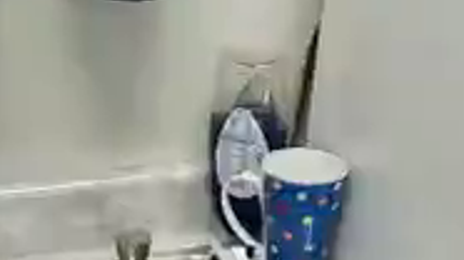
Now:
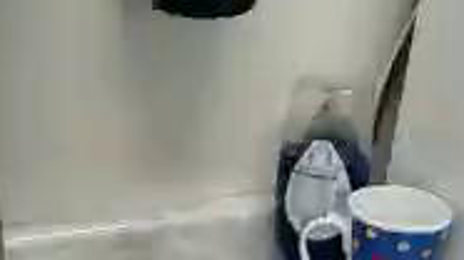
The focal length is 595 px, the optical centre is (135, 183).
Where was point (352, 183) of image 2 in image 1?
[269, 146]
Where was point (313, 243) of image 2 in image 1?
[235, 199]
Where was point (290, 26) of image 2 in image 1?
[217, 9]
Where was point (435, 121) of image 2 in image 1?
[336, 91]
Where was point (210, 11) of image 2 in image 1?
out of view
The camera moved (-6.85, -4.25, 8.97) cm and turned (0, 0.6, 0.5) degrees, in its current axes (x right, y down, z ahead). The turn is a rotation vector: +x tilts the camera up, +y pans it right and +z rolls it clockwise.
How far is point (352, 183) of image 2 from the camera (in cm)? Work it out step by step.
Match in image 1: (269, 146)
Lens distortion: small
Corrected for the turn = (269, 146) rotated by (0, -0.6, -0.5) degrees = (262, 145)
Shift in x = 262 - 352 = -90 px
Pixels from centre = 262 - 135 = 127 px
Depth = (focal length * move right - pixels from centre * move ahead) / shift = (595 * (-6.85) - 127 * 8.97) / (-90) = (-4075.75 - 1139.19) / (-90) = -5214.94 / (-90) = 57.9 cm
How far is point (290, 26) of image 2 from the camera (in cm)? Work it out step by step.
Match in image 1: (217, 9)
Lens distortion: small
Corrected for the turn = (217, 9) rotated by (0, -0.6, -0.5) degrees = (209, 9)
Shift in x = 209 - 290 = -81 px
Pixels from centre = 209 - 135 = 74 px
Depth = (focal length * move right - pixels from centre * move ahead) / shift = (595 * (-6.85) - 74 * 8.97) / (-81) = (-4075.75 - 663.78) / (-81) = -4739.53 / (-81) = 58.5 cm
